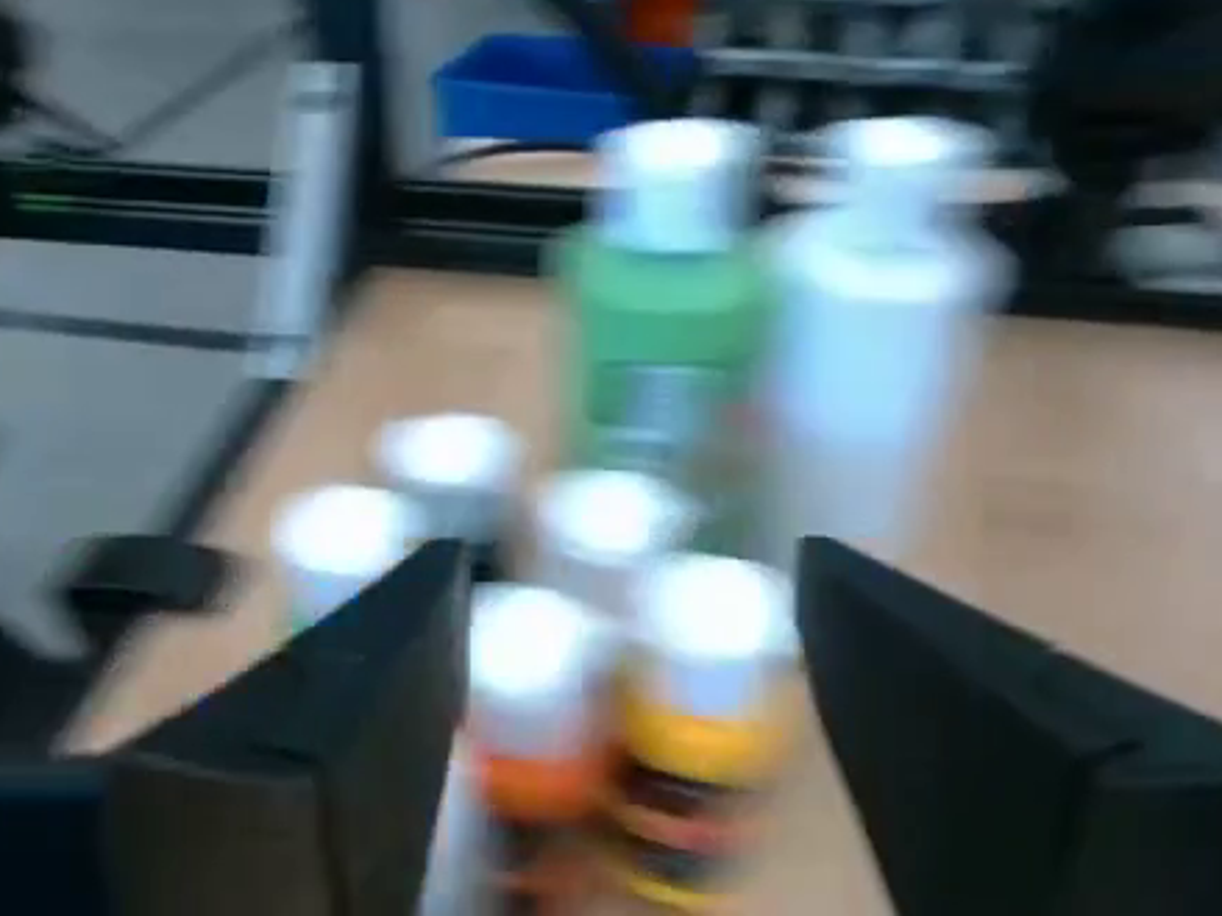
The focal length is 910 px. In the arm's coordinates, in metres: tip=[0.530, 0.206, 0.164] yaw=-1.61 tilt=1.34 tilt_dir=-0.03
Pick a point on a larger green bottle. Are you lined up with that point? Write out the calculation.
Larger green bottle: at (672, 332)
Where the gripper would land if it went straight down: below the image
Gap right in the image ≈ 0.018 m
Gap up in the image ≈ 0.104 m
Image right, in the arm's axes = (cos(yaw), sin(yaw)) = (cos(-1.61), sin(-1.61)) = (-0.039, -0.999)
Image up, in the arm's axes = (-sin(yaw), cos(yaw)) = (0.999, -0.039)
Move = gap right × image right + gap up × image up = 0.018 × (-0.039, -0.999) + 0.104 × (0.999, -0.039) = (0.103, -0.022) m
New position = tip + move = (0.530, 0.206) + (0.103, -0.022) = (0.633, 0.184) m
Distance to move = √(0.103² + (-0.022)²) = 0.105 m
Lined up (within 0.02 m)? 0.105 ≥ 0.02, so no
